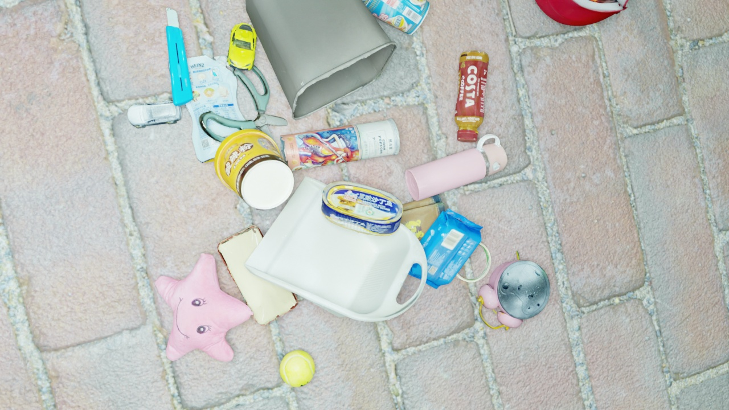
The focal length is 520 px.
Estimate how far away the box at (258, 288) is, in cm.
94.0
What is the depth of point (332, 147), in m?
0.941
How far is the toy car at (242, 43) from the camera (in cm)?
94.0
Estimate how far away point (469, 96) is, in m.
1.012
